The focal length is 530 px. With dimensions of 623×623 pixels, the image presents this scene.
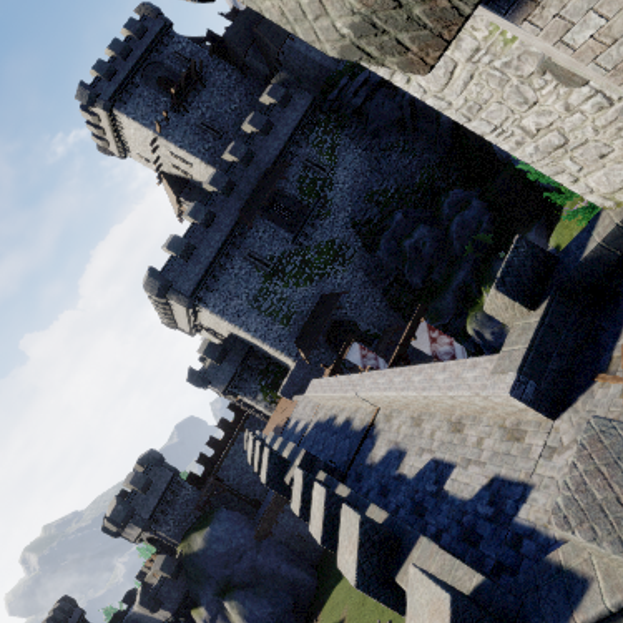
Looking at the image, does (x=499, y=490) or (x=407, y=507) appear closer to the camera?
(x=499, y=490)

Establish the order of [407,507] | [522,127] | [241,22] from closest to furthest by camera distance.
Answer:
[522,127] < [407,507] < [241,22]

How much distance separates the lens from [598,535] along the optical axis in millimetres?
5661

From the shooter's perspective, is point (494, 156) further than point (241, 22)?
No

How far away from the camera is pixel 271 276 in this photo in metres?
40.7

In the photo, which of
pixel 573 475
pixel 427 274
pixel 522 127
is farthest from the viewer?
pixel 427 274

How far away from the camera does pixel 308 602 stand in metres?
42.7

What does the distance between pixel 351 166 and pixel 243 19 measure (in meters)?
18.5

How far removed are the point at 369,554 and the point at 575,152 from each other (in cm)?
837

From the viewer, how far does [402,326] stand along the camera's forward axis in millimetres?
42149

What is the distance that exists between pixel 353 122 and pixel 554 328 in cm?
3699

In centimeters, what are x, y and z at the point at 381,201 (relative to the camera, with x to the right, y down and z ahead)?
(541, -889, 4296)

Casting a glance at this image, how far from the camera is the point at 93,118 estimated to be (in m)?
47.5

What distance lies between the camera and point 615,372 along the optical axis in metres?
9.72

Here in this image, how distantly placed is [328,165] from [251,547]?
3221 centimetres

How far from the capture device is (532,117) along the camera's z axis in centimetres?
930

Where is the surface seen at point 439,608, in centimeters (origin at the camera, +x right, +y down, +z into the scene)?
(159, 378, 711)

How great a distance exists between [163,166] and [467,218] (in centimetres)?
3073

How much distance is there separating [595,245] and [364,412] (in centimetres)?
1273

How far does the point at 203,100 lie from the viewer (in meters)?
47.6

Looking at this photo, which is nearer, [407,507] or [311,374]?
[407,507]

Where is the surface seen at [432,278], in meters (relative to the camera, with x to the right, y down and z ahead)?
(8.57, -2.49, 39.22)

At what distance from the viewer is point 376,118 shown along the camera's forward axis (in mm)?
43752
